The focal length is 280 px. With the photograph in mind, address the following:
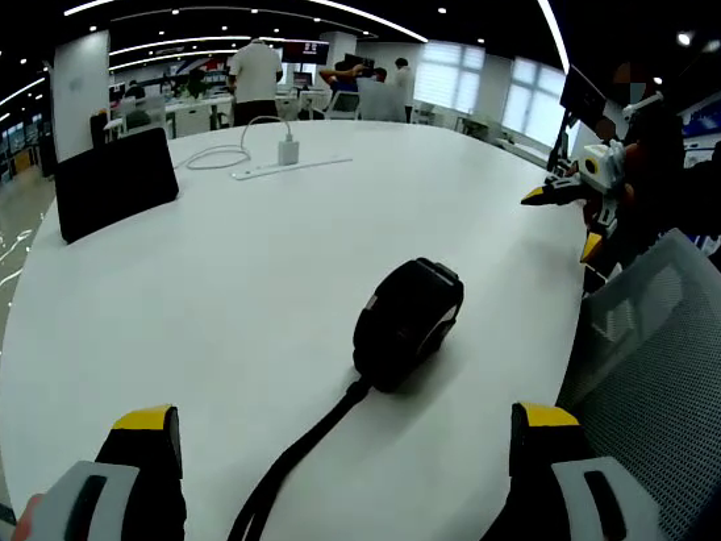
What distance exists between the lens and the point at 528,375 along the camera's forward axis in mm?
218

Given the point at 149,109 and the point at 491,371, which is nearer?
the point at 491,371

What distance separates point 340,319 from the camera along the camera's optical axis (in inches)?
9.80

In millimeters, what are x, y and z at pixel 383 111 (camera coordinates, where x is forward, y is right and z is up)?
(1609, 150, 1033)

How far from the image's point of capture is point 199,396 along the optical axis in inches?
6.50

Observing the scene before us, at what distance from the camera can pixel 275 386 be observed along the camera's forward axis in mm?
187

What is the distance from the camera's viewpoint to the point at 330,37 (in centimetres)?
460.3

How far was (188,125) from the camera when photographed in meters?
2.302

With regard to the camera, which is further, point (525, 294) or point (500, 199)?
point (500, 199)

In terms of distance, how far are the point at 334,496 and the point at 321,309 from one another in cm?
16.2

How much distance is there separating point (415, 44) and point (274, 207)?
683.0cm

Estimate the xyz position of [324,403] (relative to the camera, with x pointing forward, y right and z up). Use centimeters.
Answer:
(18.3, -2.6, -9.4)

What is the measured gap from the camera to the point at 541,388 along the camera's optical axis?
0.206 meters

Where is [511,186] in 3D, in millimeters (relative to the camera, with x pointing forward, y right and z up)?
(756, 469, 263)

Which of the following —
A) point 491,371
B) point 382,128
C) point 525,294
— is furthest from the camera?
point 382,128

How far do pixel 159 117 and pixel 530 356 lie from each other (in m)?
3.123

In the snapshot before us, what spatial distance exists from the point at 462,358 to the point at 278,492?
18.4cm

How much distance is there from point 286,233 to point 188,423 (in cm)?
25.3

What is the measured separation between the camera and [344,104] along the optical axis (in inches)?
99.82

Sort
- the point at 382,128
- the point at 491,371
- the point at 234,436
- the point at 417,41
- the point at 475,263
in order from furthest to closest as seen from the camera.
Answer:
1. the point at 417,41
2. the point at 382,128
3. the point at 475,263
4. the point at 491,371
5. the point at 234,436

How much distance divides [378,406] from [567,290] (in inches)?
13.69

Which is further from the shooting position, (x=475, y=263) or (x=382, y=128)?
(x=382, y=128)

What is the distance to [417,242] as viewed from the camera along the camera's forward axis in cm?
37.4
